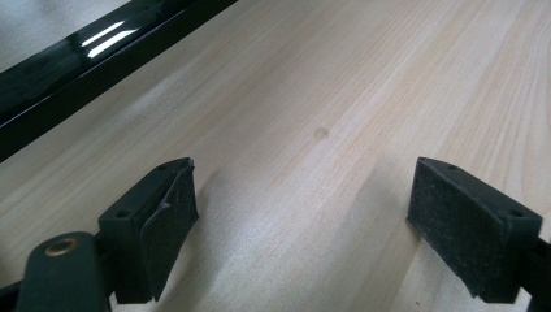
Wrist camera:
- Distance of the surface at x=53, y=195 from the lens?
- Approximately 0.106 m.
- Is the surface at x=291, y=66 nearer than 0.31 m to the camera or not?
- Yes.
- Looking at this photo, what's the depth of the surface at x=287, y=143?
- Approximately 0.117 m.
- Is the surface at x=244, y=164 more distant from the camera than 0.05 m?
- Yes.
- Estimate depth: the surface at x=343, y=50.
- Approximately 0.145 m.
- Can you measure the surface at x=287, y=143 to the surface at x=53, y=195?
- Approximately 0.092 m.
